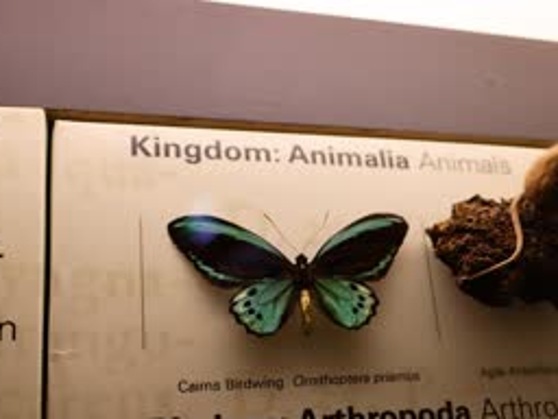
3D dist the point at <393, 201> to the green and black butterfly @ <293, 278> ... 3.4in
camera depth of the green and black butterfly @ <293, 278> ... 27.5in
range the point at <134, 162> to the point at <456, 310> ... 7.5in
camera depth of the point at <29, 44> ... 28.4in
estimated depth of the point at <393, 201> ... 29.7in
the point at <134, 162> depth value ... 28.1in
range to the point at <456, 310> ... 29.1in
